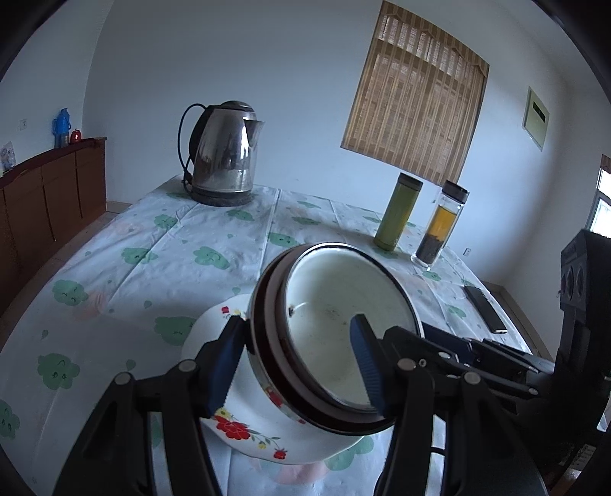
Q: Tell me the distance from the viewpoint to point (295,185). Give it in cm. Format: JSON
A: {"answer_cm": 178}
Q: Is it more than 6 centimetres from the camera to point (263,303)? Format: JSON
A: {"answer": true}
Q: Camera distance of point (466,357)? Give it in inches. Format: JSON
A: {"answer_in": 5}
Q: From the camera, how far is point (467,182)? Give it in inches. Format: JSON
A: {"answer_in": 68}
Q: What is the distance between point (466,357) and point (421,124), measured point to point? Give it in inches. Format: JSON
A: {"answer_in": 80}
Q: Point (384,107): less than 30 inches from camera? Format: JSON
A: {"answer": false}
